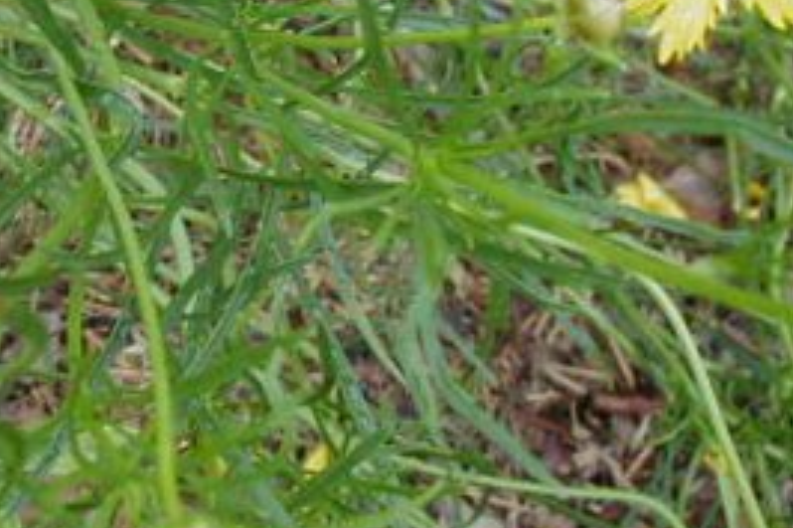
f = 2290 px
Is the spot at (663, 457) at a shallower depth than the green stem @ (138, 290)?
No

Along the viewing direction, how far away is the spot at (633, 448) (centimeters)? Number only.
83.2

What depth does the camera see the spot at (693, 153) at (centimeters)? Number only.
87.3

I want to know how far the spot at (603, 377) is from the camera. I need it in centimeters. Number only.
83.9

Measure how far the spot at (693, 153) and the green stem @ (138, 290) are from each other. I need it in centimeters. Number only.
44.2

